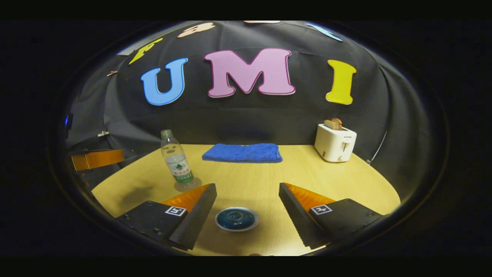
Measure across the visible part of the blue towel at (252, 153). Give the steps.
Physical size ≈ 37.4 cm
Opposite edges: (205, 153), (279, 153)
Size in the image = 279 − 205 = 74 px
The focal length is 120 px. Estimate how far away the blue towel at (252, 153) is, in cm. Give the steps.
Depth = focal length × physical size / size in the image = 120 × 37.4 / 74 = 60.6 cm
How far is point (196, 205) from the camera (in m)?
0.087
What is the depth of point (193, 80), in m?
0.539
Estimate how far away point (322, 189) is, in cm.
31.4
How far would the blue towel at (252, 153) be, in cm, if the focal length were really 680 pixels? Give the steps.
Depth = focal length × physical size / size in the image = 680 × 37.4 / 74 = 343.7 cm
